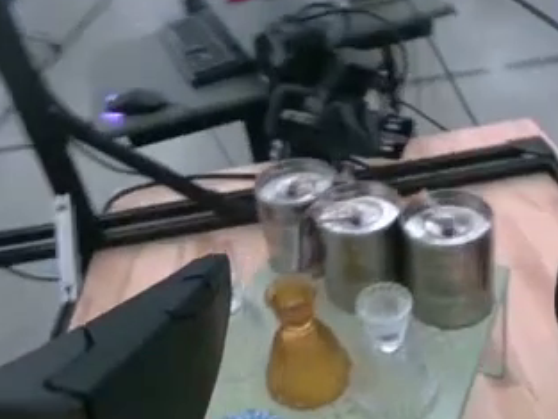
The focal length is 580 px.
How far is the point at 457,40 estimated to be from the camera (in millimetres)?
3631

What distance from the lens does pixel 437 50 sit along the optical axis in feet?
11.66

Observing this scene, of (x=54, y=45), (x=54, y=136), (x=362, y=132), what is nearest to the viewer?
(x=362, y=132)

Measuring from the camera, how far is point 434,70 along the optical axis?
3321 mm

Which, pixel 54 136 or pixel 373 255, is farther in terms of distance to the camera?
pixel 54 136

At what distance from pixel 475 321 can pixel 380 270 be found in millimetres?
95

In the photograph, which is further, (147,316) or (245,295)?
(245,295)

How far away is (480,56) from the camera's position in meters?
3.37

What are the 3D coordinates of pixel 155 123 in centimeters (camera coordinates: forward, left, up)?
(114.7, 23.6, 16.7)

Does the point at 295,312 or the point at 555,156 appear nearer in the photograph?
the point at 295,312

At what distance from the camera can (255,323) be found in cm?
53.5

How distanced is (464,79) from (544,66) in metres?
0.48

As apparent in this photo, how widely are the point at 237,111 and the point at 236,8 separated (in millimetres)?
432

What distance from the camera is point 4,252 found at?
976 mm

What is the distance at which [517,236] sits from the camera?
2.567 ft

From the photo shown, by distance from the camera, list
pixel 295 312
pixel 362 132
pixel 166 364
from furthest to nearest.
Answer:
pixel 362 132 > pixel 295 312 > pixel 166 364

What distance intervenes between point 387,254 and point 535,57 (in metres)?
3.25

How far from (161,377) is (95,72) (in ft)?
4.73

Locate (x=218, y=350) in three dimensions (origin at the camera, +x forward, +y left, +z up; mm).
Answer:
(102, 10, -24)

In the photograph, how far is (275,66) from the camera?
721 mm

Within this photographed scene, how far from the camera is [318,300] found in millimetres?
534

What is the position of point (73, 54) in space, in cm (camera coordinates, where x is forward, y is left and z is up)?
(354.9, 121.5, 93.0)

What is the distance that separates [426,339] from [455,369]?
36mm
